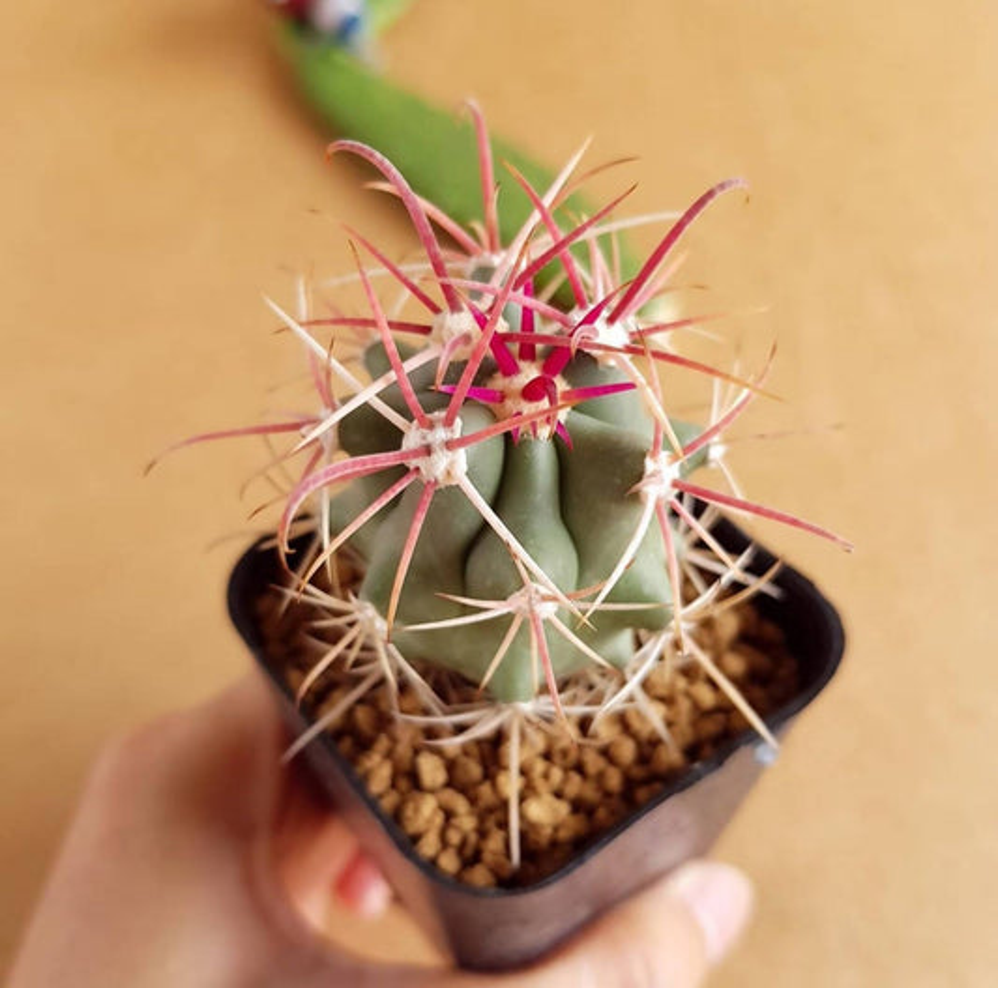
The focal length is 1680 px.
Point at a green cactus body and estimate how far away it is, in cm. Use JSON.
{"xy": [540, 517], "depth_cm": 21.4}
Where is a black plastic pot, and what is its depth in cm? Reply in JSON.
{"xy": [616, 848], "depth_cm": 24.2}
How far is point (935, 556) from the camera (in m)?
0.347
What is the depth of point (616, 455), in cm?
21.1
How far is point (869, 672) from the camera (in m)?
0.336
